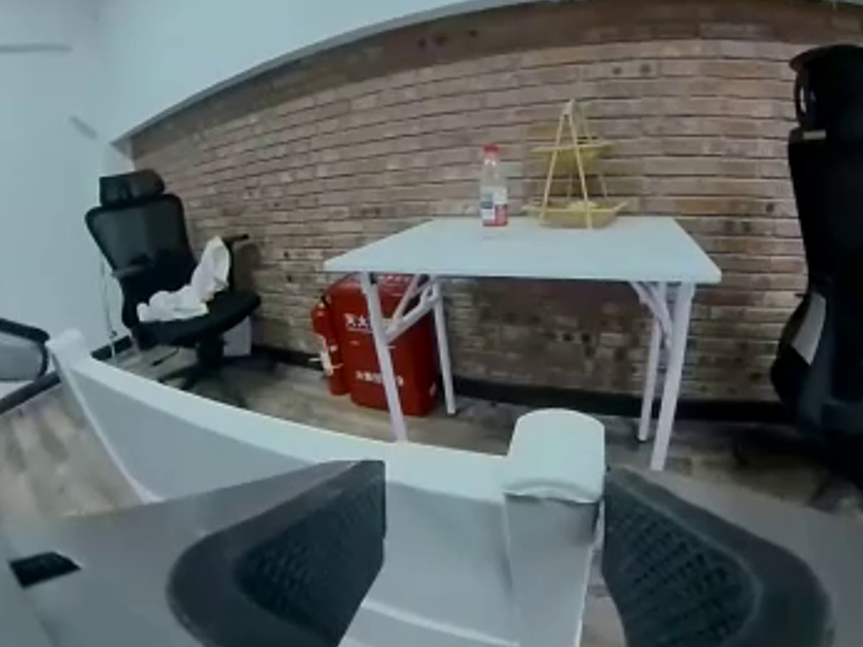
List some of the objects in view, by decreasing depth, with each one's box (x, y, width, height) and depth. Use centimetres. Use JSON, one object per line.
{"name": "white cloth", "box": [137, 239, 94, 85], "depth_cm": 162.6}
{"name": "red fire extinguisher box", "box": [326, 276, 112, 140], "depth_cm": 134.2}
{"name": "clear plastic bottle", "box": [478, 144, 29, 82], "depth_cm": 85.1}

